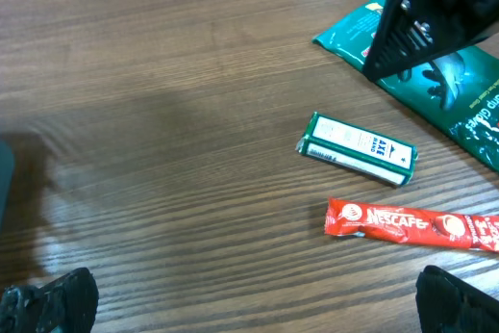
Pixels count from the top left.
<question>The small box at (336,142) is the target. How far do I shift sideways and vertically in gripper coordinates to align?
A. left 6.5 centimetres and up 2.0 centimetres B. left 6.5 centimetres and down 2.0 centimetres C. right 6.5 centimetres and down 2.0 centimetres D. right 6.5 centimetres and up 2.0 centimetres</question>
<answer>C.</answer>
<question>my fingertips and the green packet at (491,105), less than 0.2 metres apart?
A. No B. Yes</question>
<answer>A.</answer>
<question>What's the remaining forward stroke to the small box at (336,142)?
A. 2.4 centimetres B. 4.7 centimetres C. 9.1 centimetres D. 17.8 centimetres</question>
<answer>D.</answer>
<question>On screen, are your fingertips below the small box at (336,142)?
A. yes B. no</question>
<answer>A.</answer>
